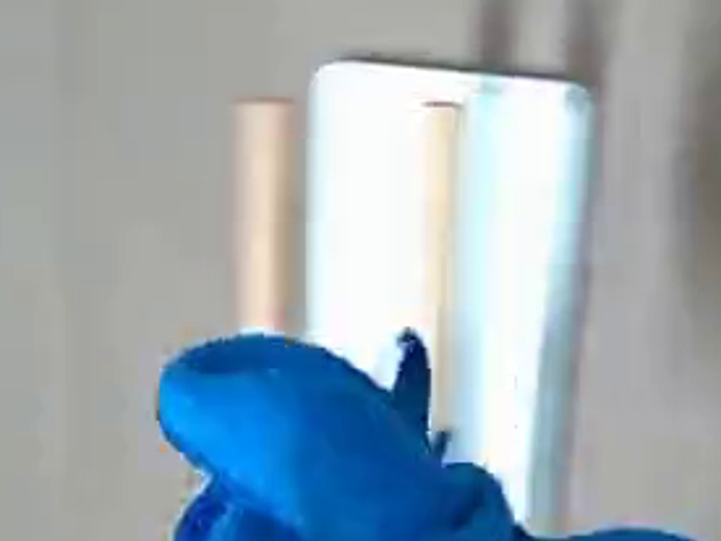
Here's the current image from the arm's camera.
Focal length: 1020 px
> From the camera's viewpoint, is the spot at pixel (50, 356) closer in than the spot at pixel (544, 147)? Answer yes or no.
no
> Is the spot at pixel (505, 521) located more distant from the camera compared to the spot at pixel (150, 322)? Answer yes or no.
no
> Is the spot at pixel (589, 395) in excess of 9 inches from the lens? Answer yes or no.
yes
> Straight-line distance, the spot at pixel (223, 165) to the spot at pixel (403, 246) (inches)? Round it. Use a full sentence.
In the real scene, the spot at pixel (223, 165) and the spot at pixel (403, 246) are separated by 3 inches, point to point.
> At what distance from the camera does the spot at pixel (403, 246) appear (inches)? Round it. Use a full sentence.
The range from the camera to the spot at pixel (403, 246) is 16 inches.
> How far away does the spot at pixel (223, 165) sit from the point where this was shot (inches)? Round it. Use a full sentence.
Along the camera's viewing axis, the spot at pixel (223, 165) is 17 inches out.
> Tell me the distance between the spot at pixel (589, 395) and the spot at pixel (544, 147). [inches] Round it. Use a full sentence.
As the crow flies, the spot at pixel (589, 395) to the spot at pixel (544, 147) is 4 inches.
